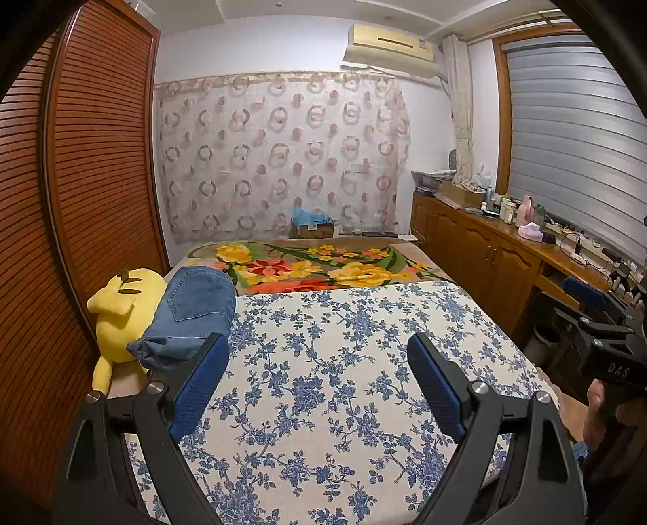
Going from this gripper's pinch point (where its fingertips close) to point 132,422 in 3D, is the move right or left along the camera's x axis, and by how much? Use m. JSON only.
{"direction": "left", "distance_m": 0.060}

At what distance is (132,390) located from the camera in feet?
1.566

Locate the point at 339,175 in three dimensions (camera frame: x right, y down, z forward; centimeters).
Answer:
(19.6, -83.3, 205.8)

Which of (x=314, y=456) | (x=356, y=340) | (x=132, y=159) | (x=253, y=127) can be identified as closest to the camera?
(x=314, y=456)

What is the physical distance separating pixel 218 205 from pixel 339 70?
1579mm

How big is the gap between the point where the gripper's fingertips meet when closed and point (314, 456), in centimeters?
20.4

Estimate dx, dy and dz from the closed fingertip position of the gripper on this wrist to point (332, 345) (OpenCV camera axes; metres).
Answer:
(0.026, 0.087, 0.272)

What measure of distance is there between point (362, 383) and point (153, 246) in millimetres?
1201

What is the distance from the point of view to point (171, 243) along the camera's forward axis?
2065mm

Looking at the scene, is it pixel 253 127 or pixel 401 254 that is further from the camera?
pixel 253 127

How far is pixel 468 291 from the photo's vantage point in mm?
1587

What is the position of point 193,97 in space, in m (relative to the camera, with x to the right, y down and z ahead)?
(-1.005, -1.420, 1.493)

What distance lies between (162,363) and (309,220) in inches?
73.19

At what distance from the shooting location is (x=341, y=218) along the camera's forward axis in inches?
87.13

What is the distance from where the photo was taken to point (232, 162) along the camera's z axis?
1850mm

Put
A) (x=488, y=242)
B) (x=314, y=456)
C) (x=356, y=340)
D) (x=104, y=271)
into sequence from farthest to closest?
(x=488, y=242)
(x=104, y=271)
(x=356, y=340)
(x=314, y=456)

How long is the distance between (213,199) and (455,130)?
2251mm

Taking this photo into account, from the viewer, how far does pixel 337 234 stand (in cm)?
224.2

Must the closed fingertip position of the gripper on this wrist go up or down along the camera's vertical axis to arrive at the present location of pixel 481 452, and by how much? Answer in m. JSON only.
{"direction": "down", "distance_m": 0.019}

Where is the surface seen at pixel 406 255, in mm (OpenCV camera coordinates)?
(541, -99, 1436)

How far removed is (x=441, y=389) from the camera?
0.265 ft

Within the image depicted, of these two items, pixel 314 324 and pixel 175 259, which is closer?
pixel 314 324

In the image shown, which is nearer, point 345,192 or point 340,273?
point 340,273

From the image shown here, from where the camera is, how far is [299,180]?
6.667 ft

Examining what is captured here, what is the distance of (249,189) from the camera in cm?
198.2

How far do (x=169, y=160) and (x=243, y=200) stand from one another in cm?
77.2

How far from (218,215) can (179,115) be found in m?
0.972
